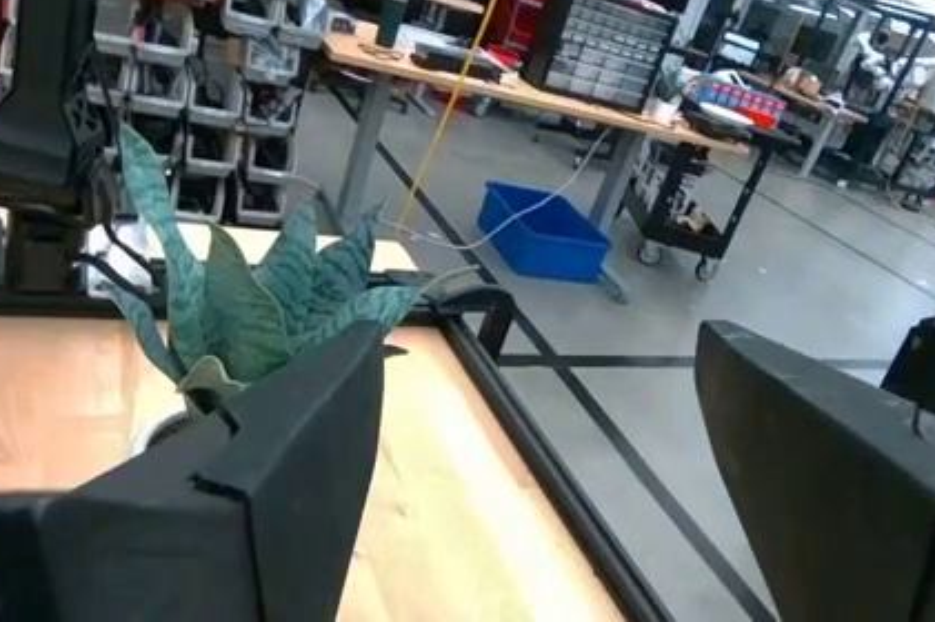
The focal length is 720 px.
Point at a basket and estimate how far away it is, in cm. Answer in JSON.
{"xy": [549, 245], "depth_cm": 285.6}
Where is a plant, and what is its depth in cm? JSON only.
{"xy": [249, 314], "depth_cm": 33.6}
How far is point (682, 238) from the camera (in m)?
3.348
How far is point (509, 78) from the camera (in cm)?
243.0
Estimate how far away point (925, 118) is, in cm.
527.9
